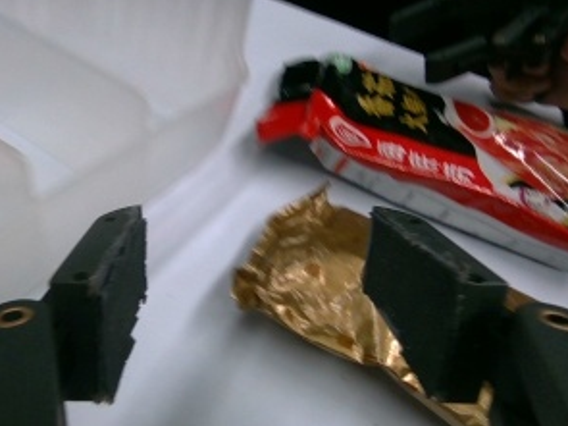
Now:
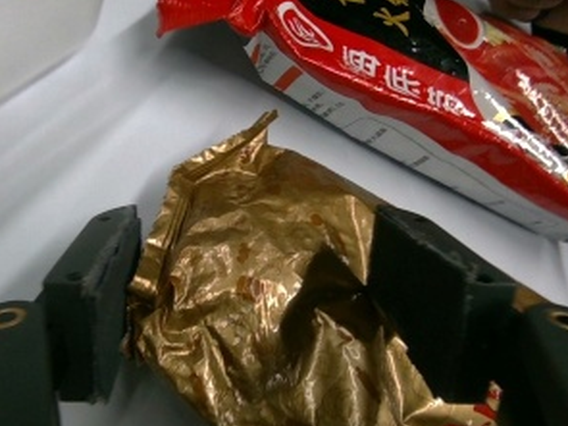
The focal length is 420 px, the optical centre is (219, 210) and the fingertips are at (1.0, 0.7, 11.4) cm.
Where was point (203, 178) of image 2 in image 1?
[287, 223]
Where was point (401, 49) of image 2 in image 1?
[421, 141]
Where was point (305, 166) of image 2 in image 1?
[351, 216]
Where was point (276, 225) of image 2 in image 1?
[331, 241]
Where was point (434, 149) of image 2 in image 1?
[450, 204]
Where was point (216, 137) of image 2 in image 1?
[293, 198]
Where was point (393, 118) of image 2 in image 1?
[416, 185]
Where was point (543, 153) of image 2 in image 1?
[541, 204]
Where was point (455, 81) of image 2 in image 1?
[465, 159]
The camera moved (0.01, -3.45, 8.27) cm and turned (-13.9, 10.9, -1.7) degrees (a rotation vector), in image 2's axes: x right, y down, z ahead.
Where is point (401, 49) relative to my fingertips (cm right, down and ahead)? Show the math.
In image 1: (421, 141)
Lens distortion: small
Without the rotation = (421, 141) rotated by (13.9, -10.9, 1.7) degrees = (343, 44)
Disparity in x = 343 - 401 = -58 px
Pixels from centre = 343 - 219 = 124 px
Depth = (focal length * move right - pixels from centre * move ahead) / disparity = (420 * 0.01 - 124 * 8.27) / (-58) = (4.2 - 1025.48) / (-58) = -1021.28 / (-58) = 17.6 cm
Right of the camera = (x - centre x) * depth / focal length = (401 - 219) * 17.6 / 420 = 7.6 cm
Down from the camera = (y - centre y) * depth / focal length = (49 - 210) * 17.6 / 420 = -6.7 cm
From the fingertips = (right, down, depth) - fingertips = (7.6, -6.7, 17.6) - (1.0, 0.7, 11.4) = (6.6, -7.4, 6.2) cm
Is that point where the fingertips would close? no
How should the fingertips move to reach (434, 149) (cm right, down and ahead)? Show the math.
In image 1: (450, 204)
Lens distortion: small
Without the rotation = (450, 204) rotated by (13.9, -10.9, 1.7) degrees = (361, 110)
Disparity in x = 361 - 434 = -73 px
Pixels from centre = 361 - 219 = 142 px
Depth = (focal length * move right - pixels from centre * move ahead) / disparity = (420 * 0.01 - 142 * 8.27) / (-73) = (4.2 - 1174.34) / (-73) = -1170.14 / (-73) = 16.0 cm
Right of the camera = (x - centre x) * depth / focal length = (434 - 219) * 16.0 / 420 = 8.2 cm
Down from the camera = (y - centre y) * depth / focal length = (149 - 210) * 16.0 / 420 = -2.3 cm
From the fingertips = (right, down, depth) - fingertips = (8.2, -2.3, 16.0) - (1.0, 0.7, 11.4) = (7.2, -3.0, 4.6) cm
Is that point where the fingertips would close? no
